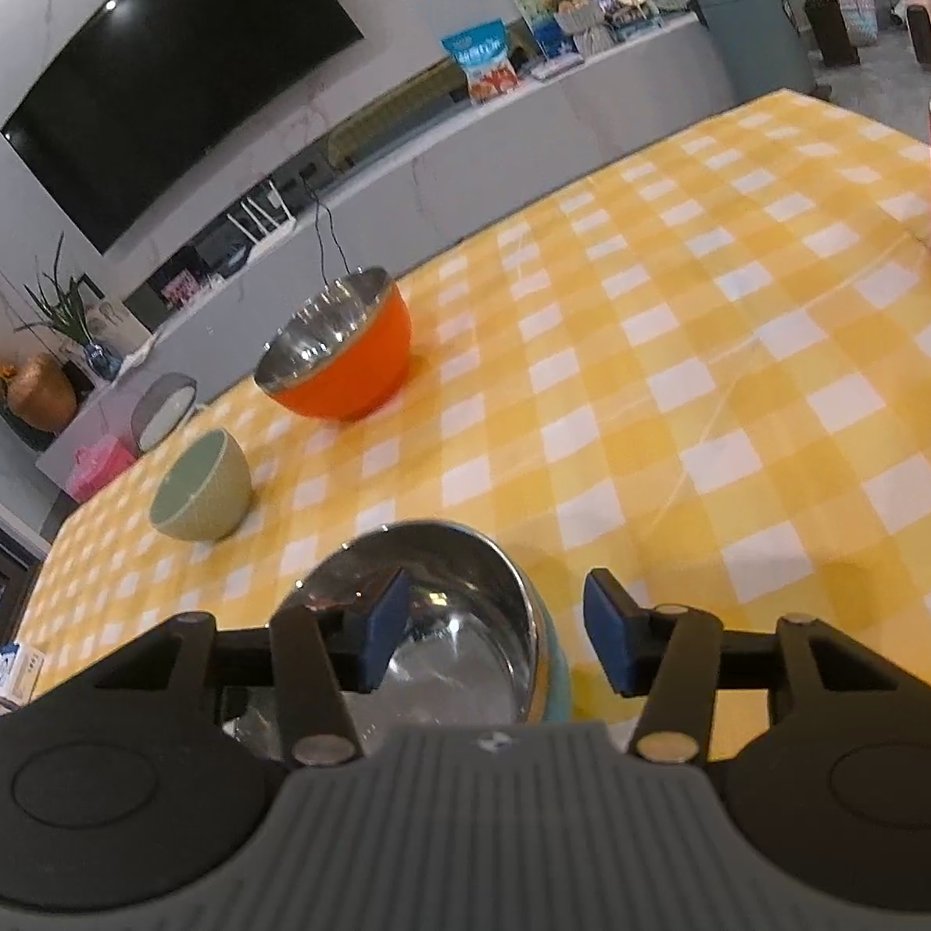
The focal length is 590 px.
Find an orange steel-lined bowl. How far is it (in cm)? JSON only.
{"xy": [343, 353], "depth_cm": 34.9}
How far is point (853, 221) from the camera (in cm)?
28.0
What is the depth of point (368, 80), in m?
1.48
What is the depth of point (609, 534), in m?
0.24
